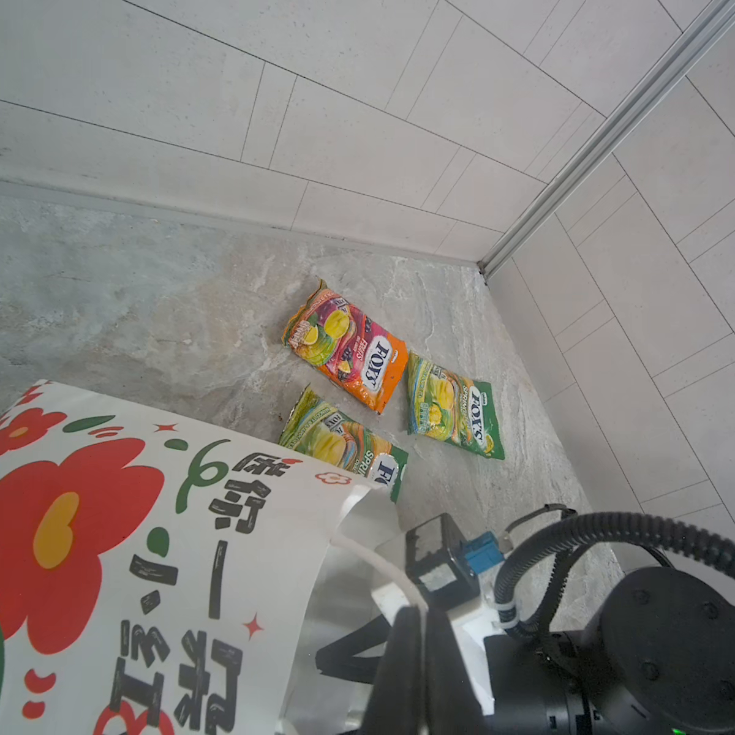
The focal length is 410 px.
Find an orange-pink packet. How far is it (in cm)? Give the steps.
Pixel: (346, 346)
Edge pixels: (299, 310), (397, 383)
Size in pixels = √((397 - 299)² + (383 - 310)²) = 122 px
Real size ≈ 16.6 cm
Depth = focal length × real size / size in pixels = 410 × 16.6 / 122 = 55.8 cm
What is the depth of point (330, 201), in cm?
64.3
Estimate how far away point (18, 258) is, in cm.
40.1
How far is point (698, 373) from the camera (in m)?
0.677
